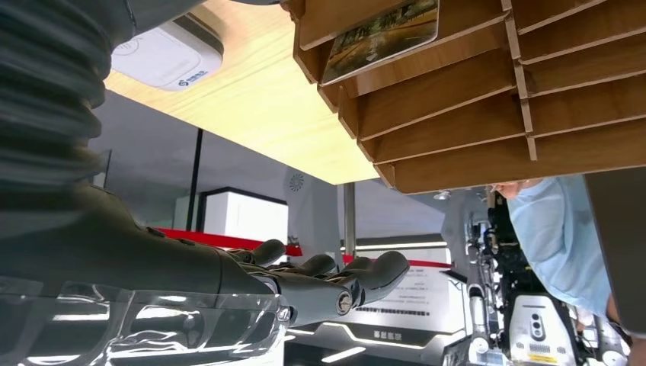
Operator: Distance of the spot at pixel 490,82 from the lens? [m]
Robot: Roughly 0.177 metres from the viewpoint.
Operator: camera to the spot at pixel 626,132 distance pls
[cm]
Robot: It's roughly 19.0 centimetres from the lens.
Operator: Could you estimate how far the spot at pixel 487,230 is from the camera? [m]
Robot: The spot at pixel 487,230 sits about 2.004 metres away.
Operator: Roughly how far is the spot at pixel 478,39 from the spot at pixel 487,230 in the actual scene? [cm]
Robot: That's roughly 208.2 centimetres.
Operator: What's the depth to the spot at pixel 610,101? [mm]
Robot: That's 176 millimetres.
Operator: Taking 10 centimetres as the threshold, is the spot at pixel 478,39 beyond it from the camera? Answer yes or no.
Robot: Yes
